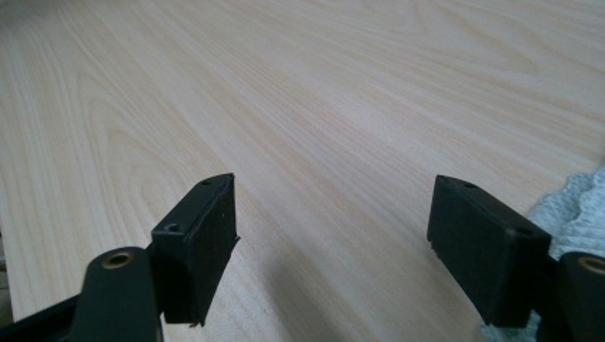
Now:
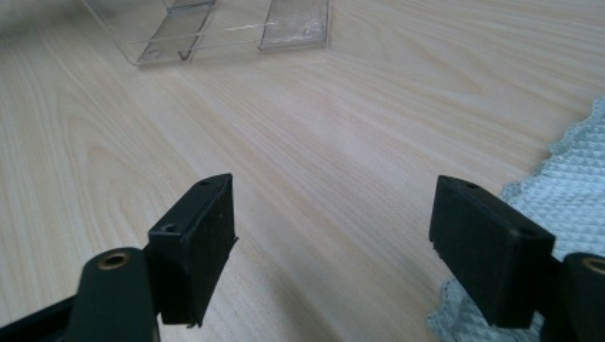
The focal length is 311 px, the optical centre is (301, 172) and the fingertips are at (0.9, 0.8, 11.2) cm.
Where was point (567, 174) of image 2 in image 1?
out of view
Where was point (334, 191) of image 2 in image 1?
[369, 180]
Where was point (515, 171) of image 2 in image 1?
[581, 161]
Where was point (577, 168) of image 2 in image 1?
out of view
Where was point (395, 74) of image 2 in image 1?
[436, 52]
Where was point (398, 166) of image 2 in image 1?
[442, 153]
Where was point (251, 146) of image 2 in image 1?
[278, 130]
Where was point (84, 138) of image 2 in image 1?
[105, 122]
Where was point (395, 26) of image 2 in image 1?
out of view
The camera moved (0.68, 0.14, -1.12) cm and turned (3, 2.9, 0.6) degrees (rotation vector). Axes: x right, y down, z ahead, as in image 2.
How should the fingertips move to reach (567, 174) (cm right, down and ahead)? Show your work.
Match in image 1: out of view, so can't triangulate
Estimated depth: about 11.1 cm
Right of the camera = (x - centre x) * depth / focal length = (567 - 301) * 11.1 / 311 = 9.5 cm
Down from the camera = (y - centre y) * depth / focal length = (174 - 172) * 11.1 / 311 = 0.1 cm
Offset = (right, down, depth) - fingertips = (9.5, 0.1, 11.1) - (0.9, 0.8, 11.2) = (8.6, -0.7, -0.1) cm
Between the fingers? no
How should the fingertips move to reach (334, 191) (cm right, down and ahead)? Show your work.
Match in image 1: (369, 180)
Lens distortion: small
Without the rotation = (369, 180) rotated by (-3, -2.9, -0.6) degrees = (353, 196)
Disparity in x = 353 - 334 = 19 px
Pixels from centre = 353 - 301 = 52 px
Depth = (focal length * move right - pixels from centre * move ahead) / disparity = (311 * 0.68 - 52 * (-1.12)) / 19 = (211.48 - (-58.24)) / 19 = 269.72 / 19 = 14.2 cm
Right of the camera = (x - centre x) * depth / focal length = (334 - 301) * 14.2 / 311 = 1.5 cm
Down from the camera = (y - centre y) * depth / focal length = (191 - 172) * 14.2 / 311 = 0.9 cm
Offset = (right, down, depth) - fingertips = (1.5, 0.9, 14.2) - (0.9, 0.8, 11.2) = (0.6, 0.1, 3.0) cm
Between the fingers? no
